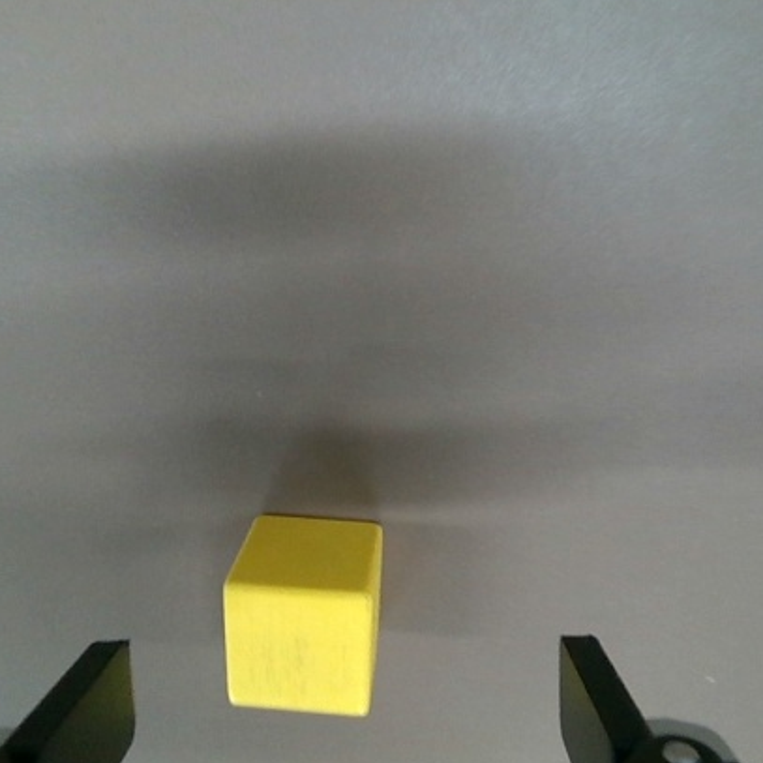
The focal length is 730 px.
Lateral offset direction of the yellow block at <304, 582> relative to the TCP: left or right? left
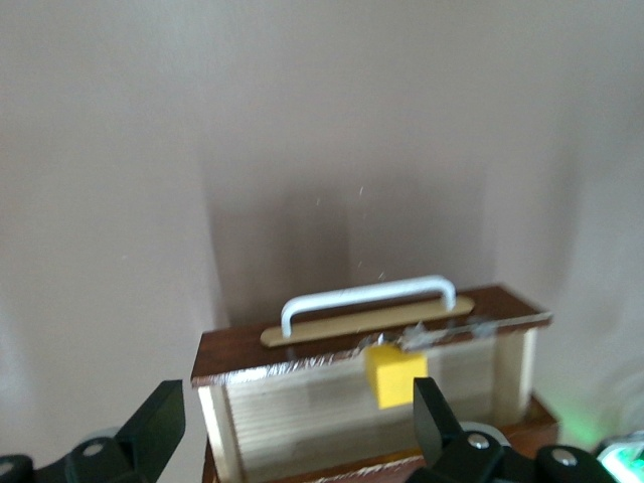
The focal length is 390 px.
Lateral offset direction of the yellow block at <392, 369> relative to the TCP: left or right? right
